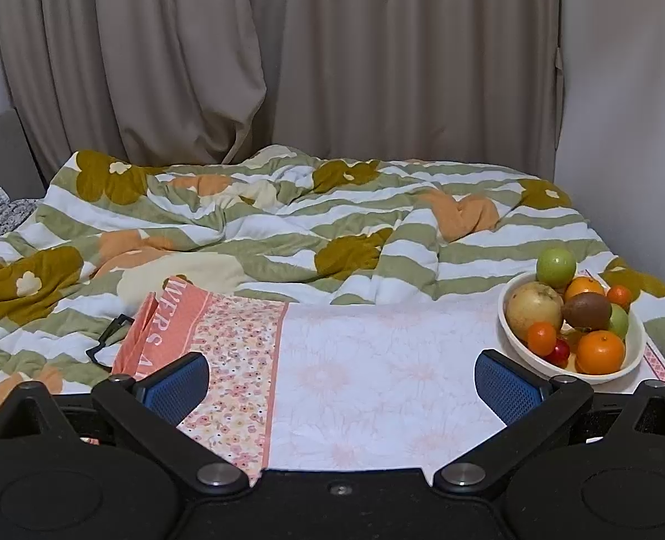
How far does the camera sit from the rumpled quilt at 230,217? Close to 106.3 cm.
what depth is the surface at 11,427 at Close to 7.1 cm.
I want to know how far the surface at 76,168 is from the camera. Around 104.1 cm.
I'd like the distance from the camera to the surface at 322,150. Somewhere near 156.1 cm.
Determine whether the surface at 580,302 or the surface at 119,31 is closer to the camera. It's the surface at 580,302.
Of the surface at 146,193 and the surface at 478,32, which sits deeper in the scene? I think the surface at 478,32.
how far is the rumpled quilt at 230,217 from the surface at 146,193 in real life Roughly 25.8 cm.
